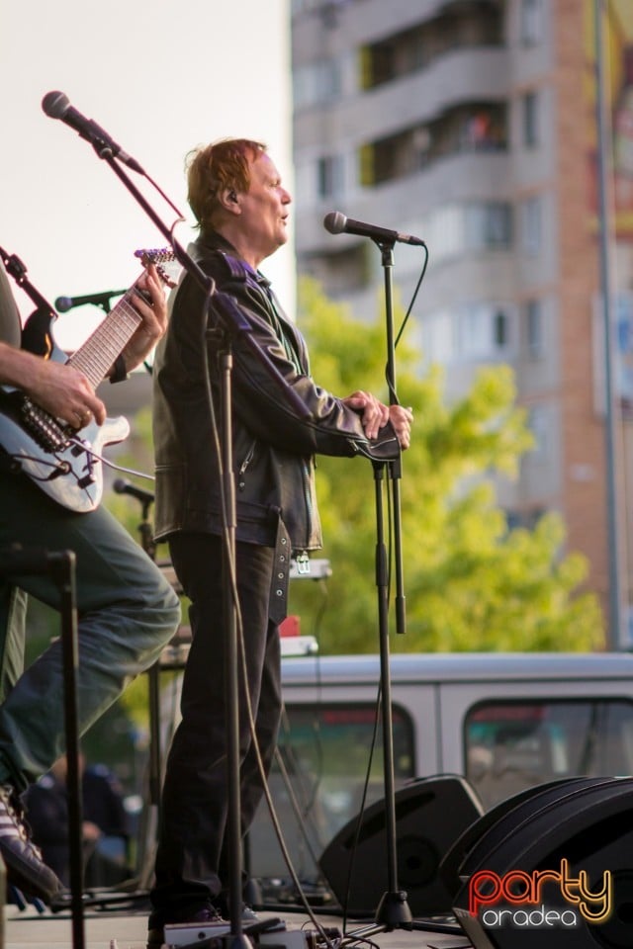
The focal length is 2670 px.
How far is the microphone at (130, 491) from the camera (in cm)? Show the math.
Edge pixels: (112, 483), (154, 500)
True size parallel to the image plane ≈ 19.2 cm
Apparent size = √((154 - 112)² + (500 - 483)²) = 45 px
Distance = focal length × true size / apparent size = 2670 × 19.2 / 45 = 1139.2 cm
